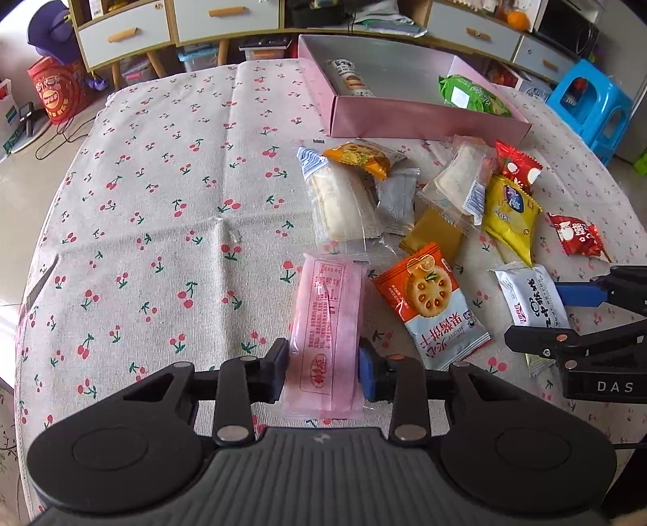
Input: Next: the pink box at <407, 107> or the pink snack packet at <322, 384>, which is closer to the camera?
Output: The pink snack packet, it seems.
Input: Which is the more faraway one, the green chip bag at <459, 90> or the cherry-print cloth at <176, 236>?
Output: Probably the green chip bag.
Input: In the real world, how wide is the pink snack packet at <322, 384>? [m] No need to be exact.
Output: 0.03 m or so.
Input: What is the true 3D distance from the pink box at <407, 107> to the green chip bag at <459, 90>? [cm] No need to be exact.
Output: Roughly 12 cm.
